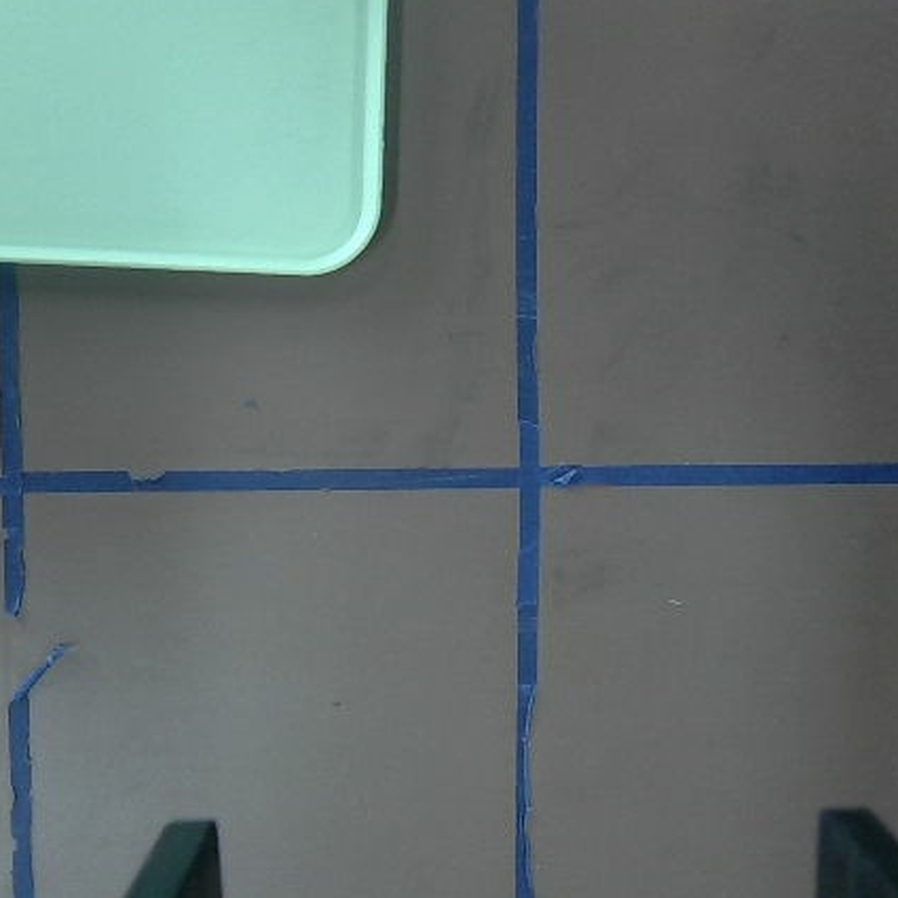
Q1. What's the horizontal offset of the tray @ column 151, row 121 from the tool tip in this view? (in inches) Format: JSON Count left as positive.
A1. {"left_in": 5.8}

Q2. Does the TCP fall short of the tray after 20in along its heading? Format: JSON
A2. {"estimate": false}

Q3. To have my jaws aim straight at the tray, which way in my camera view: up or down? Format: JSON
A3. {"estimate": "up"}

